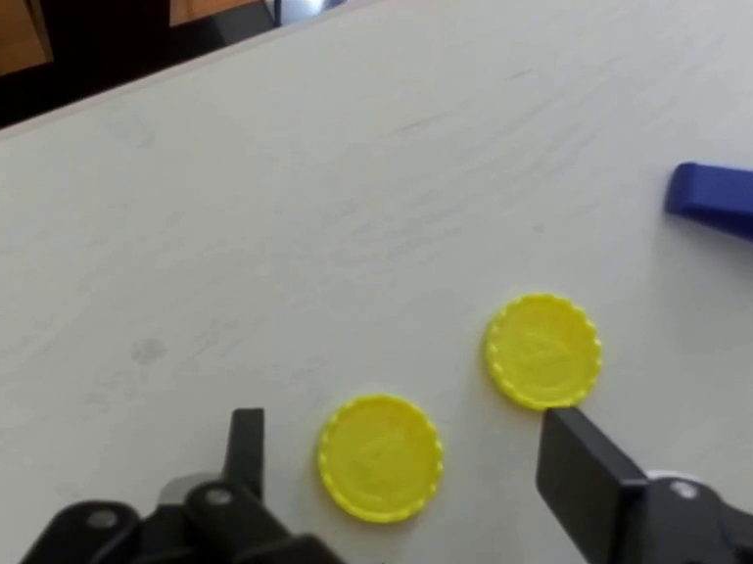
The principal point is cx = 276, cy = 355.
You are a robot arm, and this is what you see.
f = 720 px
Q1. What translation vector, in m, points from the camera to the yellow circular plastic disc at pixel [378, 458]? Axes: x right, y up, z backward.
A1. 0.026, -0.026, -0.184

Q2. Hey, could you tell me where the round yellow token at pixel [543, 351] sits relative to the gripper camera? Give me x, y, z in m, with the axes defined as x right, y up, z backward.
A2. 0.072, 0.002, -0.195

